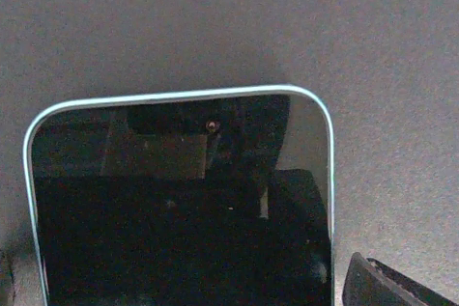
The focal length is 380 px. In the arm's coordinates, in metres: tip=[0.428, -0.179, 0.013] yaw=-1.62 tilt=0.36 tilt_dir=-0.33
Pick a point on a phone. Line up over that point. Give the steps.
Phone: at (182, 219)
Spot straight below the gripper: (177, 279)
Offset right in the image ≈ 0.001 m
Offset up in the image ≈ 0.015 m
Image right, in the arm's axes = (cos(yaw), sin(yaw)) = (cos(-1.62), sin(-1.62)) = (-0.049, -0.999)
Image up, in the arm's axes = (-sin(yaw), cos(yaw)) = (0.999, -0.049)
Move = offset right × image right + offset up × image up = 0.001 × (-0.049, -0.999) + 0.015 × (0.999, -0.049) = (0.015, -0.002) m
New position = tip + move = (0.428, -0.179) + (0.015, -0.002) = (0.443, -0.181) m
Distance to move = √(0.015² + (-0.002)²) = 0.015 m
Lined up to begin with (within 0.02 m)? 0.015 < 0.02, so yes
